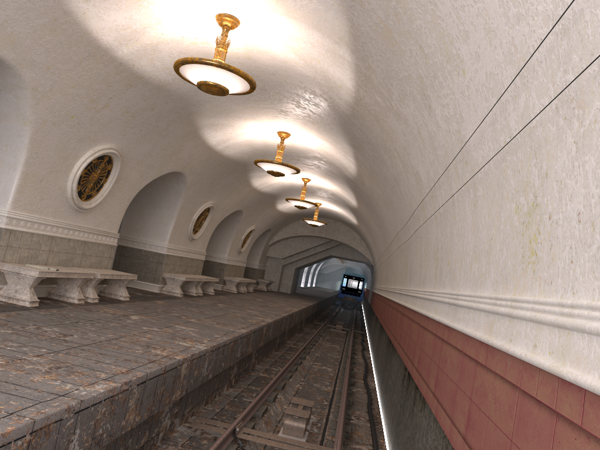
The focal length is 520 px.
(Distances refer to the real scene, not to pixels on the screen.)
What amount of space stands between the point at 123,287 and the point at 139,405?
5667mm

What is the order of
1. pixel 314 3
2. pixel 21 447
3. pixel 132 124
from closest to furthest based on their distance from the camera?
1. pixel 21 447
2. pixel 314 3
3. pixel 132 124

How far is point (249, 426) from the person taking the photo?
6816 mm

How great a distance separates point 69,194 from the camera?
27.3 feet

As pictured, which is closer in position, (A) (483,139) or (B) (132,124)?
(A) (483,139)

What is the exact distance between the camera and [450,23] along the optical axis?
3.08 meters

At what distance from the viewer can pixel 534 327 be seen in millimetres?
2075

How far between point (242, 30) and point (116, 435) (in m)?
4.85

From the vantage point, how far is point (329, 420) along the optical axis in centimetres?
822

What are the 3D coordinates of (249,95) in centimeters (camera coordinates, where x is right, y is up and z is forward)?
(-88, 224, 901)

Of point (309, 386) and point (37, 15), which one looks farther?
point (309, 386)

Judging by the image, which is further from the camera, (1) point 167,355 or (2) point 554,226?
(1) point 167,355

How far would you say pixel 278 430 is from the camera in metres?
7.54

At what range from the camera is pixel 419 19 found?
3.55m

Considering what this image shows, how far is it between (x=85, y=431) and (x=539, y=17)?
12.3 ft

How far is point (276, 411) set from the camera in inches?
330

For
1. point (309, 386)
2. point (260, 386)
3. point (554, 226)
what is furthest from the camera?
point (309, 386)

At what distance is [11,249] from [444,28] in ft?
21.7

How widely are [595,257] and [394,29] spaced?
3012mm

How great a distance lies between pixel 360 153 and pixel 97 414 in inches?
258

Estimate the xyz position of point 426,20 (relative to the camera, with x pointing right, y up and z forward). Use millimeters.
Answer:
(839, 1354, 3436)

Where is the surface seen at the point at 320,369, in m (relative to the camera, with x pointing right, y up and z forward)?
(0.53, -3.68, 13.24)

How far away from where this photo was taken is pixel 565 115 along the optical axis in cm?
191
